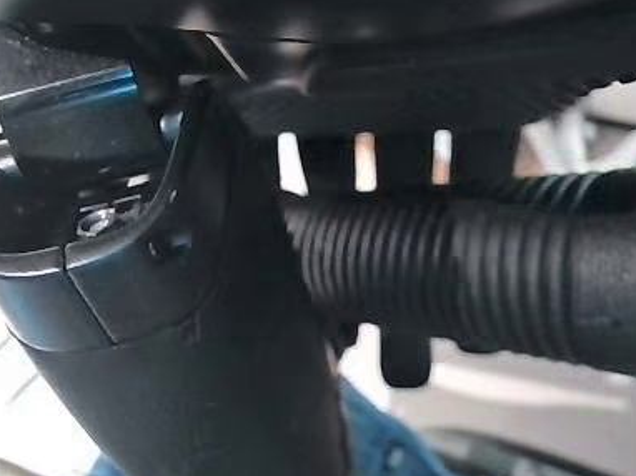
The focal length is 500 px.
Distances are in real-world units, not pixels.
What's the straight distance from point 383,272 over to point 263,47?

Roughly 0.038 metres

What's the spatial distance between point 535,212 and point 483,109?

Roughly 0.016 metres

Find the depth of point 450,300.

Roughly 0.075 metres

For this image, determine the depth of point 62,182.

Roughly 0.061 metres

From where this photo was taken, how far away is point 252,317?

Roughly 0.063 metres

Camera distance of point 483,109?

Roughly 0.070 metres

